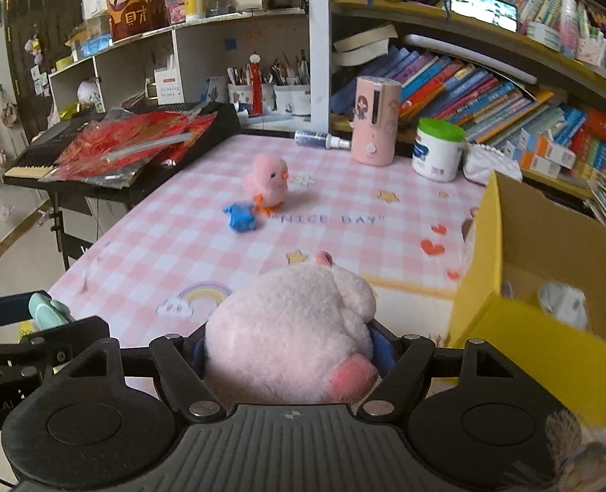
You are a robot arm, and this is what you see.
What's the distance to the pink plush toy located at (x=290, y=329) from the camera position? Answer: Depth: 9.9cm.
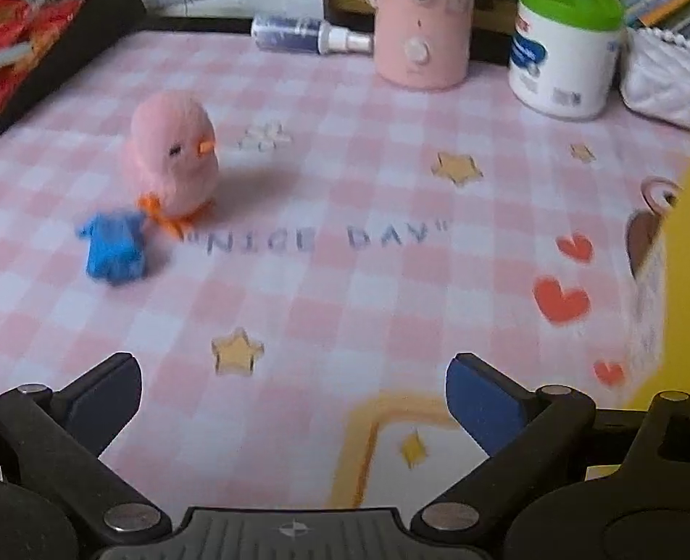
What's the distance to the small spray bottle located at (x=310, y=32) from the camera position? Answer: Depth: 47.5cm.
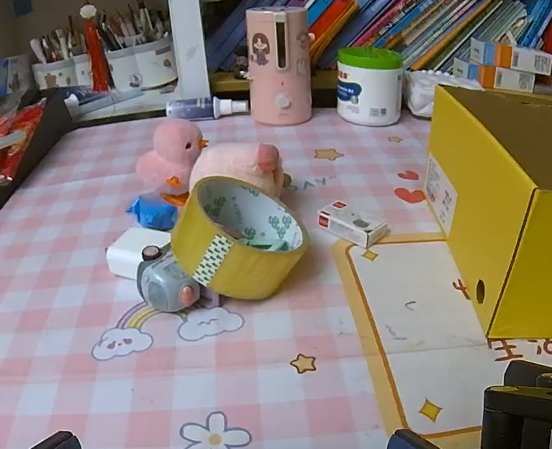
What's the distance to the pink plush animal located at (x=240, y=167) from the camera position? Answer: Depth: 38.3cm.
